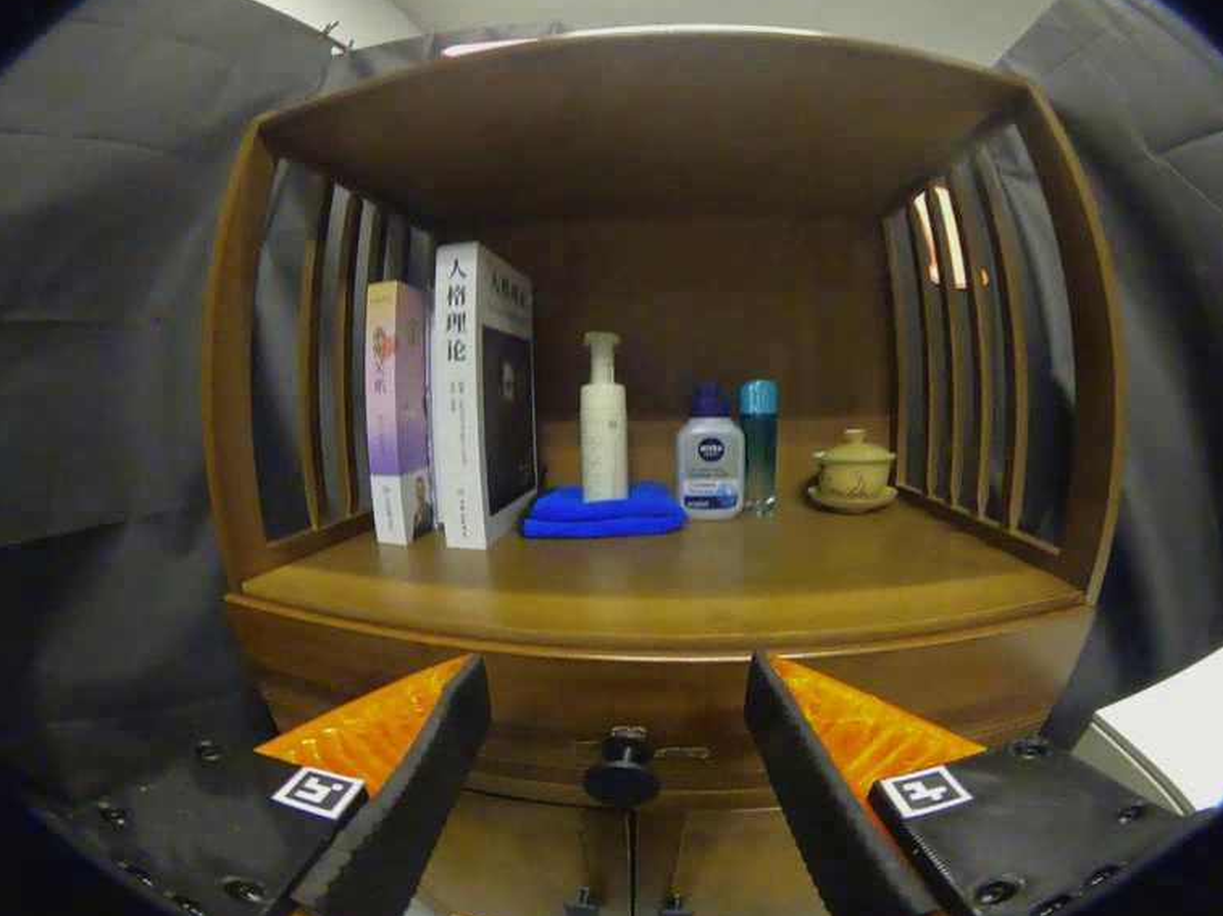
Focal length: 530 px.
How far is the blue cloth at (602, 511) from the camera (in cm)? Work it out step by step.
True size: about 12.6 cm
Opposite edges: (528, 516), (680, 506)
Apparent size = sqrt((680 - 528)^2 + (516 - 506)^2) = 152 px
Depth = focal length * true size / apparent size = 530 * 12.6 / 152 = 43.9 cm
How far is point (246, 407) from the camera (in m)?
0.29
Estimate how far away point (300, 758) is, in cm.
7.5
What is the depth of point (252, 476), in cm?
30.3
